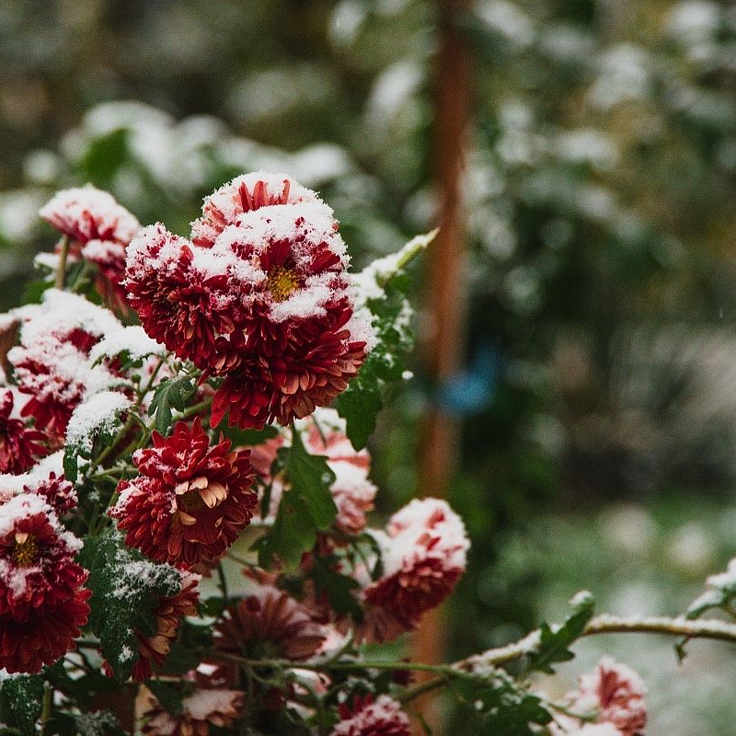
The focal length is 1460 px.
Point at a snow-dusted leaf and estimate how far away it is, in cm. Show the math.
Location: (123, 596)
Endpoints: (117, 532), (127, 679)
Size in the image = √((127 − 117)² + (679 − 532)²) = 147 px
Real size ≈ 5.1 cm
Depth = focal length × real size / size in the image = 1460 × 5.1 / 147 = 50.7 cm
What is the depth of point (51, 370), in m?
0.55
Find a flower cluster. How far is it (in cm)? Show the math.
Location: (255, 300)
Endpoints: (201, 214), (318, 404)
Size in the image = √((318 − 201)² + (404 − 214)²) = 223 px
Real size ≈ 7.4 cm
Depth = focal length × real size / size in the image = 1460 × 7.4 / 223 = 48.4 cm
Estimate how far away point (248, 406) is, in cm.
48.3
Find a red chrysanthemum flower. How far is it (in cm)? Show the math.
Location: (18, 588)
Endpoints: (7, 670), (31, 496)
Size in the image = √((31 − 7)² + (670 − 496)²) = 176 px
Real size ≈ 5.9 cm
Depth = focal length × real size / size in the image = 1460 × 5.9 / 176 = 48.9 cm
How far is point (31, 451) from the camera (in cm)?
54.6
